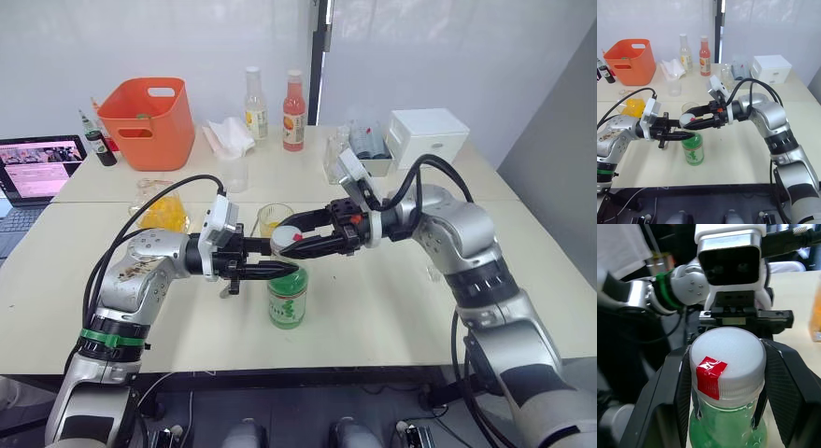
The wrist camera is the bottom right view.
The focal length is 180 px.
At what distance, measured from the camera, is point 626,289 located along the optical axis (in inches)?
11.79

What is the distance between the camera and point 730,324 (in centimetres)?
14.9

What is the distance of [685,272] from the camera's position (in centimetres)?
24.9

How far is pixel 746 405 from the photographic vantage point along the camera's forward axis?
0.298 ft

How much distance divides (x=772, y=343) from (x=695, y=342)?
0.04m

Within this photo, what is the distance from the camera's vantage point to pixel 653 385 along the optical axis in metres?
0.06

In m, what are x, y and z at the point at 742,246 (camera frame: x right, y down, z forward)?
(0.019, -0.050, 0.102)

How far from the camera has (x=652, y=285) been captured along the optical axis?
0.932ft

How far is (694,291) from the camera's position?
25.8 centimetres

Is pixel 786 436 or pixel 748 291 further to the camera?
pixel 748 291

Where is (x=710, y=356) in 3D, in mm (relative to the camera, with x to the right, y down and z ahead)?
(1, 9, 85)

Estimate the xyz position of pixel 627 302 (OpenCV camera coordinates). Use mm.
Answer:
(-131, -54, 292)

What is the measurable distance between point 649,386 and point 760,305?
14.2 centimetres

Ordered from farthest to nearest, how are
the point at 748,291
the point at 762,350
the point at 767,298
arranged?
the point at 767,298
the point at 748,291
the point at 762,350

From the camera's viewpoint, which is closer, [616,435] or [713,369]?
[713,369]

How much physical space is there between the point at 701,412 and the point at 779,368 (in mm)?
52

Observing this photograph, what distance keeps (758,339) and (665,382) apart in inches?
2.04

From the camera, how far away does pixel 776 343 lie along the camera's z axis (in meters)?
0.09

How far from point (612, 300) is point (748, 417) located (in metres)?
0.27

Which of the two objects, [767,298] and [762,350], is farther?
[767,298]

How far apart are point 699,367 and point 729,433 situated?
0.05 meters

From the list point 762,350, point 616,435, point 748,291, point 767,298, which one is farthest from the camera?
point 616,435

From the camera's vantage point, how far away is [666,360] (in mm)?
75
